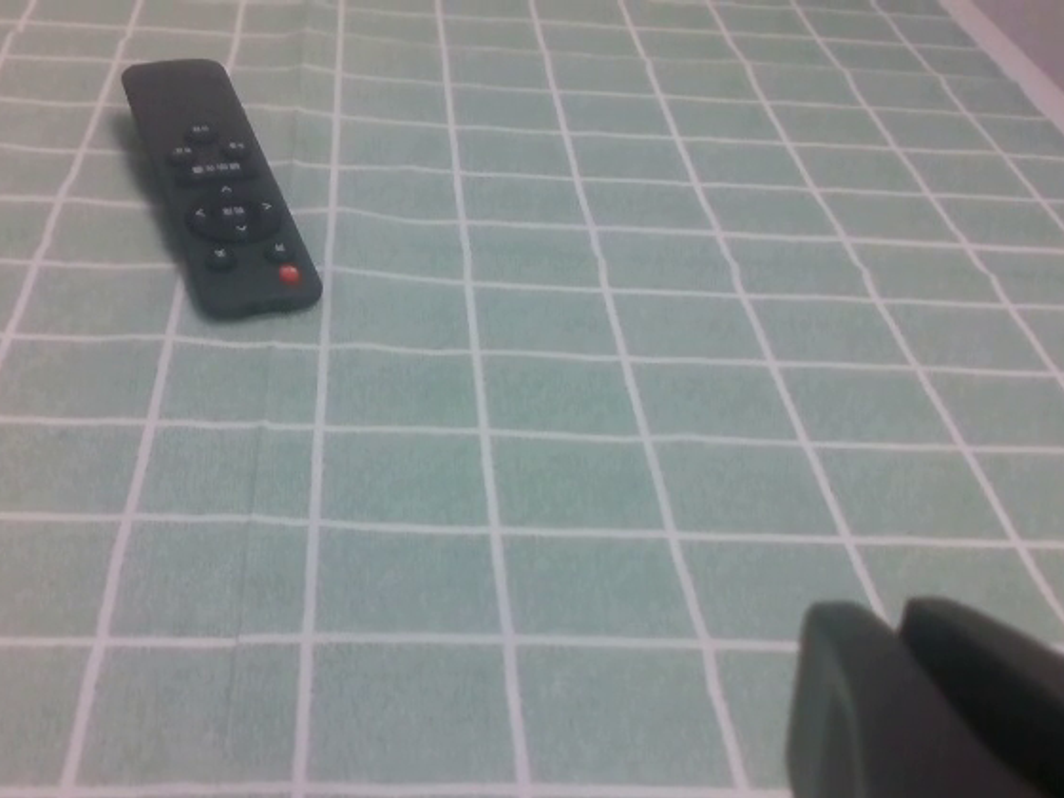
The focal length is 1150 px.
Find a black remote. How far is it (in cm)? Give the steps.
Location: (217, 187)
Endpoints: (166, 204), (271, 169)
Size in the image = √((271 − 166)² + (204 − 169)²) = 111 px
Physical size ≈ 4.2 cm
Distance from the camera = focal length × physical size / size in the image = 1150 × 4.2 / 111 = 43.5 cm
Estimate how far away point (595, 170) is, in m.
0.486
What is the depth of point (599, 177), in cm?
48.2
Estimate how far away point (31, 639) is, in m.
0.282
